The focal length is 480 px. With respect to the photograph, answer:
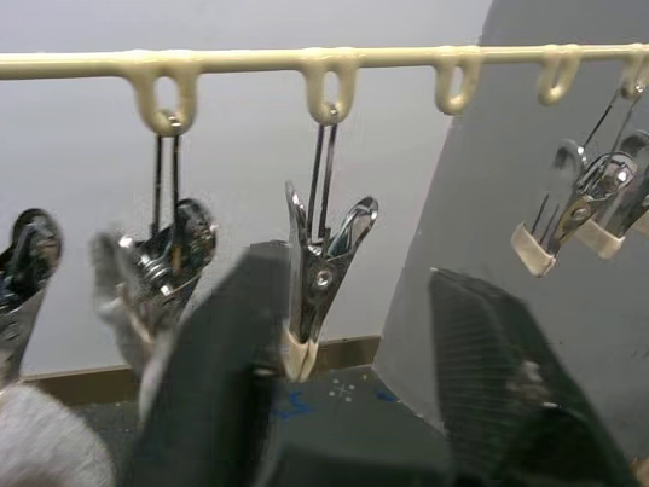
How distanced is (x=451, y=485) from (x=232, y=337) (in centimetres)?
3.5

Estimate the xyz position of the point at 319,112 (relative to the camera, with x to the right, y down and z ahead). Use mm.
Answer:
(-2, -45, 164)

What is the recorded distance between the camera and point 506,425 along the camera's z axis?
0.066 m

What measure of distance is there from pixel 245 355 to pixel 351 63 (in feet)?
0.388

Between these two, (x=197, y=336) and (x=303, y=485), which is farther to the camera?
(x=197, y=336)

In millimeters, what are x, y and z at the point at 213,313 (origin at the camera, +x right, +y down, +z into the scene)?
(-17, 11, 73)

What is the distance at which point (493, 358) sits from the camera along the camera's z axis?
73 mm

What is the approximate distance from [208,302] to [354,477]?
0.039 meters

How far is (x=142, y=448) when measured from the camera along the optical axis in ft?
0.185

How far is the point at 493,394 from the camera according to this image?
70mm

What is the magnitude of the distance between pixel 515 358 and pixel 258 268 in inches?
1.76

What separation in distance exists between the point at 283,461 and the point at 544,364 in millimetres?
43

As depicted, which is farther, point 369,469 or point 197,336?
point 197,336

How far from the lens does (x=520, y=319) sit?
0.081 meters

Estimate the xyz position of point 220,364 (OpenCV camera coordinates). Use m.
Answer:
(-0.014, 0.016, 0.064)

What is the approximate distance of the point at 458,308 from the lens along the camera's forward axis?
0.290 feet

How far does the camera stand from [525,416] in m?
0.064

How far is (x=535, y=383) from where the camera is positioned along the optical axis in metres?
0.066

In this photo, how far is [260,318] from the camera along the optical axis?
0.239 ft
